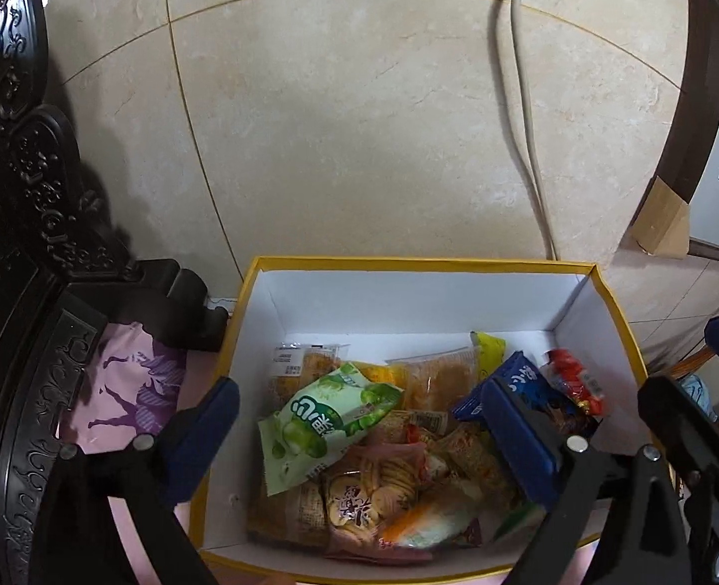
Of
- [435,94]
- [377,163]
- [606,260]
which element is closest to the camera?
[435,94]

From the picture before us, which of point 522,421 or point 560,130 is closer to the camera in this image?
point 522,421

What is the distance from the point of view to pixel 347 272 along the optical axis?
256 millimetres

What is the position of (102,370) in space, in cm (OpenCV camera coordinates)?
(-33.3, 10.1, 28.5)

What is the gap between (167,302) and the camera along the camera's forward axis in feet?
0.827

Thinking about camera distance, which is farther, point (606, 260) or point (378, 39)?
point (606, 260)

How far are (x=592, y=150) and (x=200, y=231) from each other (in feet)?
1.343

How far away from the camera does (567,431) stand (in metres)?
0.176

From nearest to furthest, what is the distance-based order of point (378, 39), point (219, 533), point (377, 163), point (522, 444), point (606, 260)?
point (522, 444), point (219, 533), point (378, 39), point (377, 163), point (606, 260)

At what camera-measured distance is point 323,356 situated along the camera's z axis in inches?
10.28

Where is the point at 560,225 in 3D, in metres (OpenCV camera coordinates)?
(0.217, -0.072, 0.276)

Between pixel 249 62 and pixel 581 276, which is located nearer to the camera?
pixel 249 62

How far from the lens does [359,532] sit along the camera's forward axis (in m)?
0.159

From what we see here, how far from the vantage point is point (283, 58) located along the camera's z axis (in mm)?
173

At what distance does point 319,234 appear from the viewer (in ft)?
0.993

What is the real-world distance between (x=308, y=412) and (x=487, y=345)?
20.0 cm

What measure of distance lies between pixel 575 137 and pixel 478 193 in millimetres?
114

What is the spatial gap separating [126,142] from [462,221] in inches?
13.64

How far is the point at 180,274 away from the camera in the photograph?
263 mm

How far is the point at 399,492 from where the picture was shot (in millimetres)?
168

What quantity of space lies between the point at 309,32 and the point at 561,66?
0.196 meters

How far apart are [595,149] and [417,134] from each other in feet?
0.584

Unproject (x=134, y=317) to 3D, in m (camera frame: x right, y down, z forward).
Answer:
(-0.253, 0.028, 0.278)
